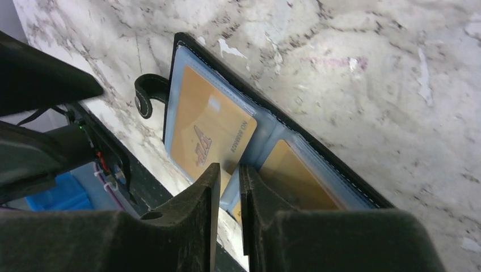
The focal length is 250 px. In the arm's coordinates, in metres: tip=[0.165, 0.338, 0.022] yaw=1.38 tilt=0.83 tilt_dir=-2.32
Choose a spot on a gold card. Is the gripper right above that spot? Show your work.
Gold card: pixel (214, 126)
Where the gripper would land: (231, 167)
Gap right in the picture ≈ -0.012 m
Gap up in the picture ≈ 0.024 m
Picture right, in the arm's axes = (cos(yaw), sin(yaw)) = (cos(1.38), sin(1.38)) = (0.190, 0.982)
Picture up, in the arm's axes = (-sin(yaw), cos(yaw)) = (-0.982, 0.190)
Move = gap right × picture right + gap up × picture up = -0.012 × (0.190, 0.982) + 0.024 × (-0.982, 0.190) = (-0.026, -0.007) m
Goal = tip + move = (0.165, 0.338) + (-0.026, -0.007) = (0.139, 0.331) m
Length of the move = √((-0.026)² + (-0.007)²) = 0.027 m
Lined up (within 0.02 m)? 0.027 ≥ 0.02, so no
